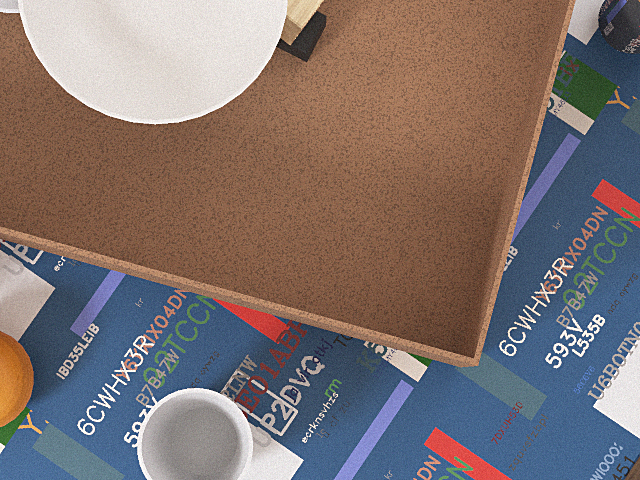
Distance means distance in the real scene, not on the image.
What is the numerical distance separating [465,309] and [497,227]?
0.237ft

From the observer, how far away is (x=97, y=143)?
1131 millimetres

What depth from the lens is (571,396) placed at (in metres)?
1.117

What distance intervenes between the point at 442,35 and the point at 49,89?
0.309 m

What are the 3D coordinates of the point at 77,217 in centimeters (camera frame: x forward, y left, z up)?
(112.6, 18.7, 1.7)

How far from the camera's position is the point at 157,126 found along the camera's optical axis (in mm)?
1133

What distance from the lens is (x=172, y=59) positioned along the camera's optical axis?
3.514ft

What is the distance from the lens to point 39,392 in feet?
3.661

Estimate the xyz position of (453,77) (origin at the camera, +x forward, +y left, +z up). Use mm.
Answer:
(1137, -104, 126)

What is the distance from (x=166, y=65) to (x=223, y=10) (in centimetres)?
5.8

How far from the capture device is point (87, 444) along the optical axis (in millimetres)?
1112

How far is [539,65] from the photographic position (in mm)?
1114

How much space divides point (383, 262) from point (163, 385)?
193 mm

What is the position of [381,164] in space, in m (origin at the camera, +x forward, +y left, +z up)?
(1.130, -0.048, 0.058)

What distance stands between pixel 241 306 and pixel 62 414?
159 mm

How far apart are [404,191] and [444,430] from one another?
186 mm

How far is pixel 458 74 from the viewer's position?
1.137 meters

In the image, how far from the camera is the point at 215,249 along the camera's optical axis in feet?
3.687
